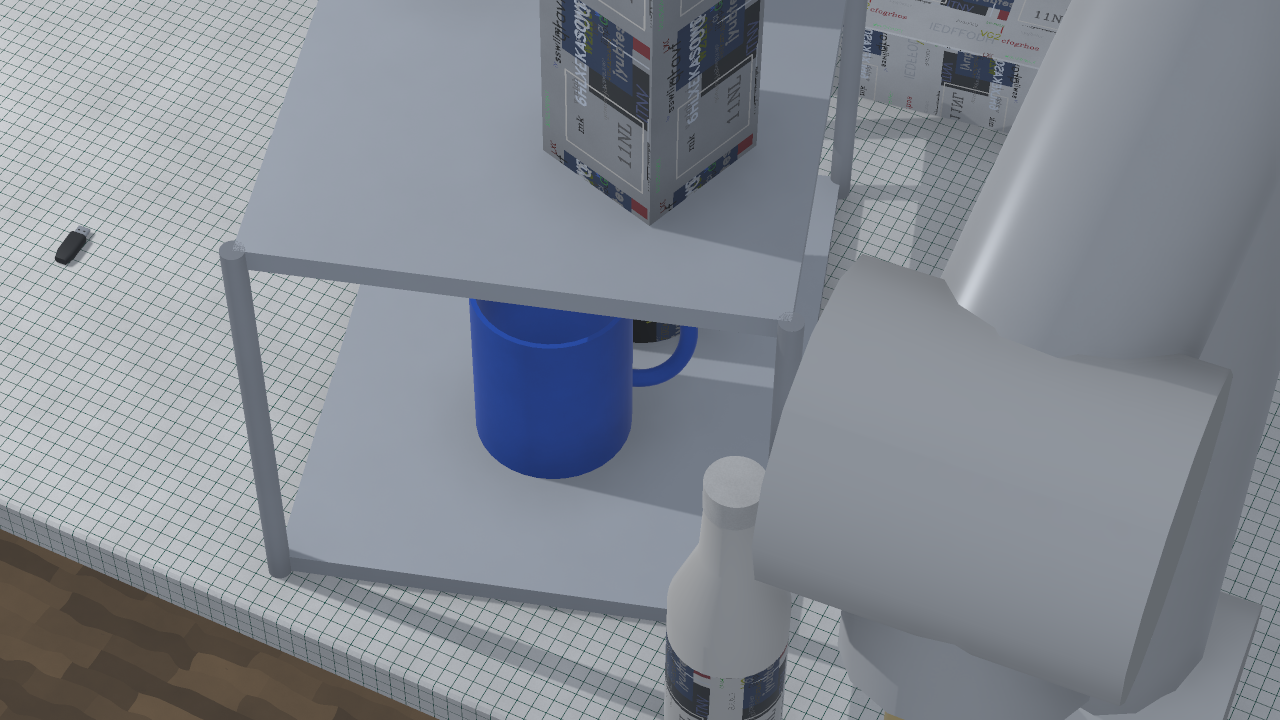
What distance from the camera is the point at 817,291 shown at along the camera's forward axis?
1.658 m

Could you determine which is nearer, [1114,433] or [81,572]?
[1114,433]

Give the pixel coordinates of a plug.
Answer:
(72,245)

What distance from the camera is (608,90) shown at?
1314 mm

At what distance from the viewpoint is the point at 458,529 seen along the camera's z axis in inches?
60.82

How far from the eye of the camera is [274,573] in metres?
1.535

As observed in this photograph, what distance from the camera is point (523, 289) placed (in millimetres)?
1333

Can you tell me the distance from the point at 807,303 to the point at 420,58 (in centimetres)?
32.7

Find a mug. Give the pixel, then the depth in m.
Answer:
(558,385), 1.506 m

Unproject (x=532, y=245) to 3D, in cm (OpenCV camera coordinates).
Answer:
(-5.1, -5.4, 134.9)

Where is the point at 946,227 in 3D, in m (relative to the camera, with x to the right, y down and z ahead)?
(0.185, -0.080, 1.709)

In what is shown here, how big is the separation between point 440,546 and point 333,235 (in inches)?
9.77

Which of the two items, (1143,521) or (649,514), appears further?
(649,514)

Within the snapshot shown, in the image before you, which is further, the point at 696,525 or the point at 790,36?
the point at 696,525

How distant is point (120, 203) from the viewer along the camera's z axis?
1717mm

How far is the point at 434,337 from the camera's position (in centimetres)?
163.3

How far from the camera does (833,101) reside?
177.8 centimetres

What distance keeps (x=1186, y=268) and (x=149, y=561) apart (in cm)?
82.4

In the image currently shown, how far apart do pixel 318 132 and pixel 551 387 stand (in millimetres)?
202
